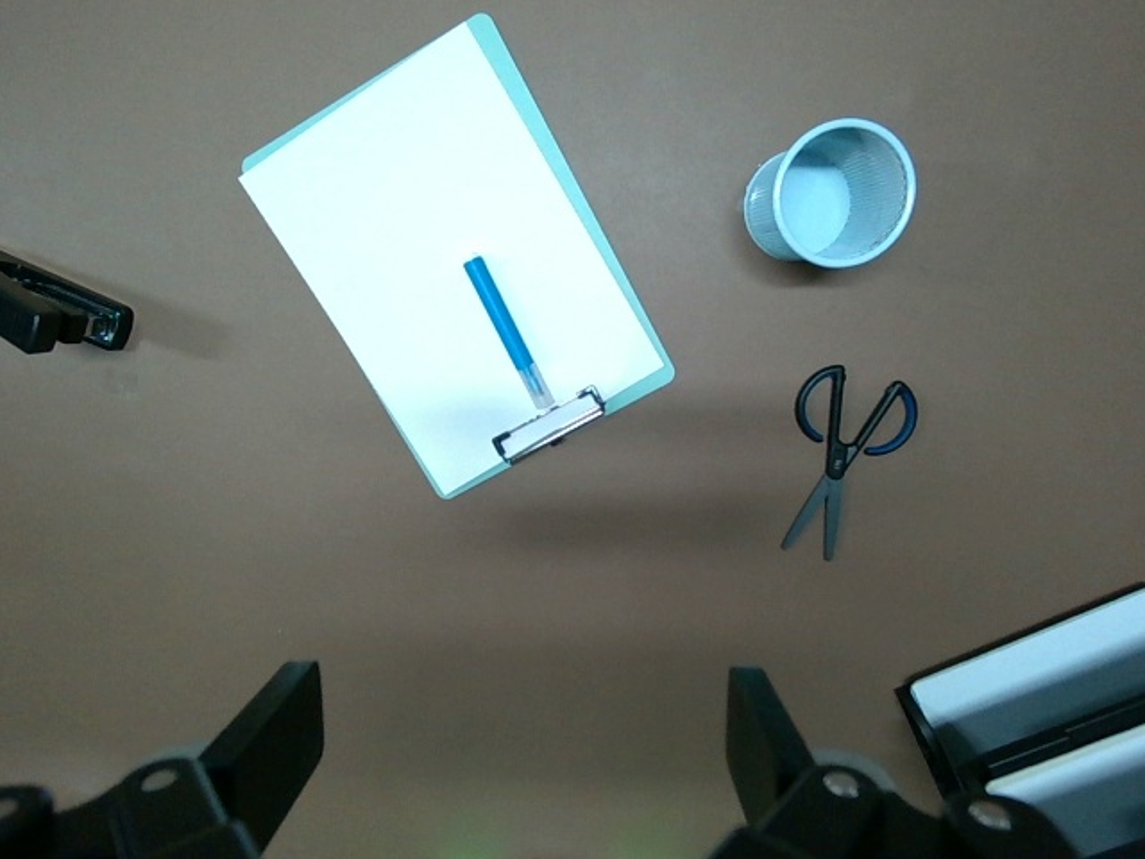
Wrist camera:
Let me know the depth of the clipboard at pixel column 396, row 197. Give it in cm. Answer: The clipboard at pixel column 396, row 197 sits about 53.2 cm away.
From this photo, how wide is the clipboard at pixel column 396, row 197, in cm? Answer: Maybe 22.2 cm.
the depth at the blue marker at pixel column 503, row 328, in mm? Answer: It's roughly 539 mm from the lens.
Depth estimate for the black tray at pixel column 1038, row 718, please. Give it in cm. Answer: Around 58.2 cm.
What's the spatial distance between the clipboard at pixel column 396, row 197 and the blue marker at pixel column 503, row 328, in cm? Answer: Estimated: 13.0 cm.
